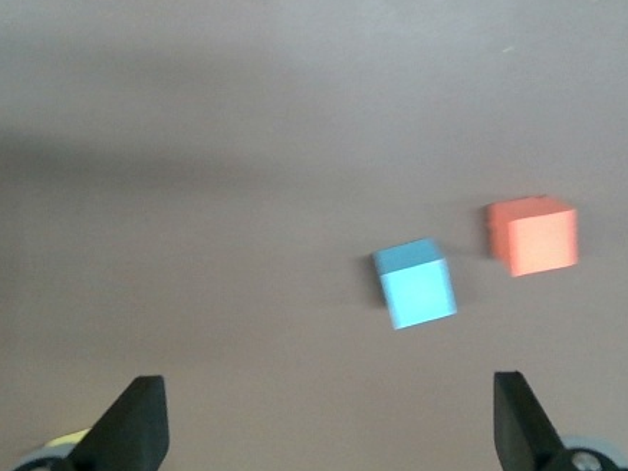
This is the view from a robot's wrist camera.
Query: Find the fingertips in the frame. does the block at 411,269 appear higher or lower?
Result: higher
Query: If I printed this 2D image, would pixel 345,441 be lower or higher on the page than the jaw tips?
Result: lower
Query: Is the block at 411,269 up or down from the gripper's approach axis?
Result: down
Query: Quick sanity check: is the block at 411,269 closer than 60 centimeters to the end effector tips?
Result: yes
